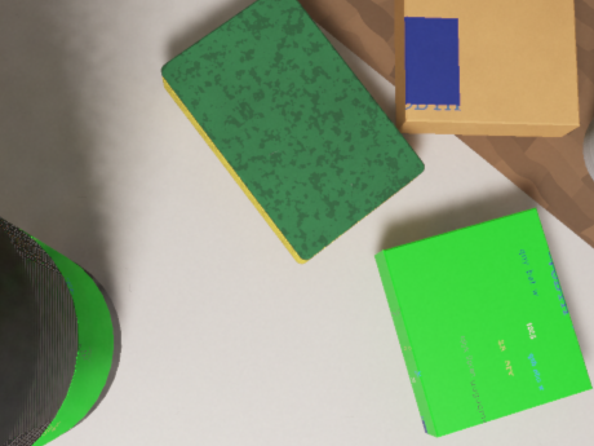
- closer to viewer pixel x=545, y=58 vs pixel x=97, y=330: pixel x=97, y=330
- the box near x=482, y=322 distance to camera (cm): 46.9
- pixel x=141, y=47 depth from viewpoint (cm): 50.1
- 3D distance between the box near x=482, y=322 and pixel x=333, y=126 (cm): 11.4
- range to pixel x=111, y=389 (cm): 48.1
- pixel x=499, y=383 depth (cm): 46.7
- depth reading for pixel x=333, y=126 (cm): 47.4
